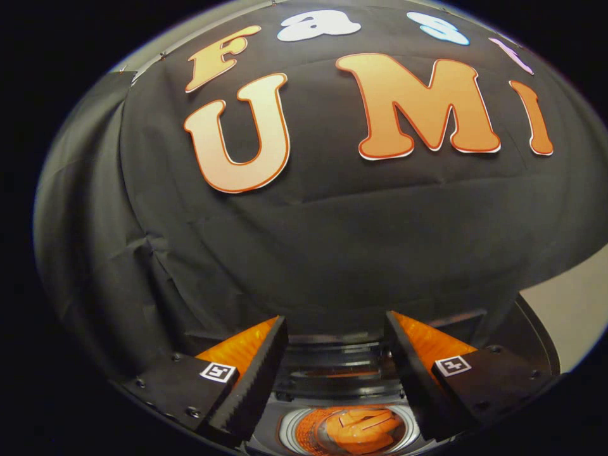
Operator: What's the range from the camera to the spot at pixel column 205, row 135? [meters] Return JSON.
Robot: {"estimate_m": 0.404}
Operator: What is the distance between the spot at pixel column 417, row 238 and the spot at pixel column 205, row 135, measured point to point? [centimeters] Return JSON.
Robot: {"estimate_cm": 56.5}
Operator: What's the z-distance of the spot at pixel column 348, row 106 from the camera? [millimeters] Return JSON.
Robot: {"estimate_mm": 323}
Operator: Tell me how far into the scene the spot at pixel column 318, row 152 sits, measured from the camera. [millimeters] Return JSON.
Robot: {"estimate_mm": 371}
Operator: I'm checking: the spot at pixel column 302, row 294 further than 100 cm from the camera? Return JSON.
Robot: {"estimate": false}
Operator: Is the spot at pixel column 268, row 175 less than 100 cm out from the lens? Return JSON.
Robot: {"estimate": true}
